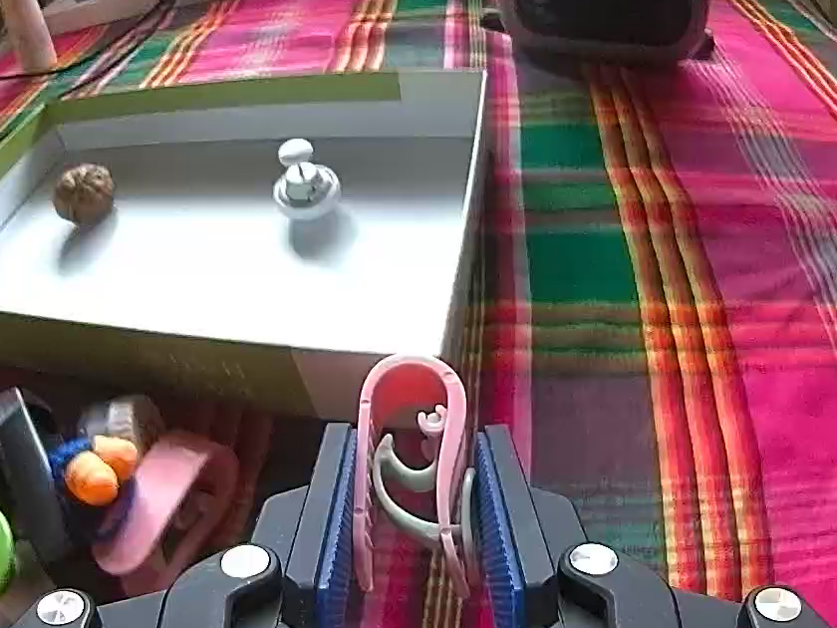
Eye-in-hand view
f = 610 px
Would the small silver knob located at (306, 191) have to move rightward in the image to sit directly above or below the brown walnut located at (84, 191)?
no

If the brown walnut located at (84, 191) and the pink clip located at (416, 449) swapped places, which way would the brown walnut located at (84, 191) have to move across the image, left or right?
right

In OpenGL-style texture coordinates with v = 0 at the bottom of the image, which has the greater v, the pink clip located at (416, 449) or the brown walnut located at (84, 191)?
the brown walnut

